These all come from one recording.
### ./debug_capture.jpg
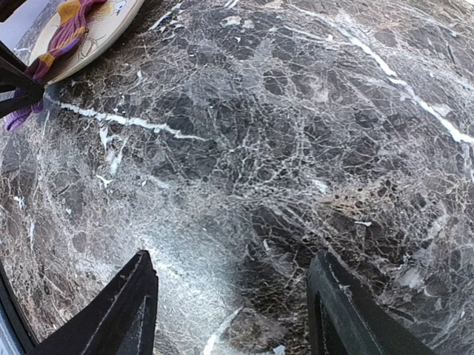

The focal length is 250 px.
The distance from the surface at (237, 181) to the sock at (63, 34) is 0.27 m.
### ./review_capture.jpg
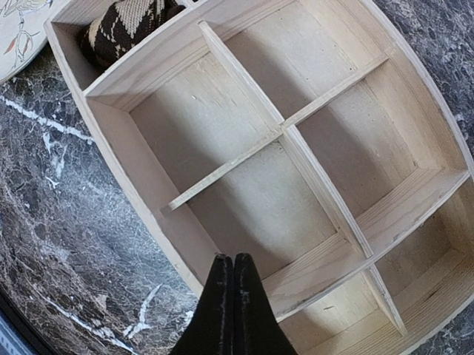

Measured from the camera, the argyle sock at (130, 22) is 0.12 m away.
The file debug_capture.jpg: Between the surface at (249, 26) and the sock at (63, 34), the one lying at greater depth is the sock at (63, 34).
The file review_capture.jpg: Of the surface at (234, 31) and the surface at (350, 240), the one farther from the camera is the surface at (234, 31).
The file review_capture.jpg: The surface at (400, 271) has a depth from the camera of 0.15 m.
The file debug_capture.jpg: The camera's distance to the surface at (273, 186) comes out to 0.13 m.
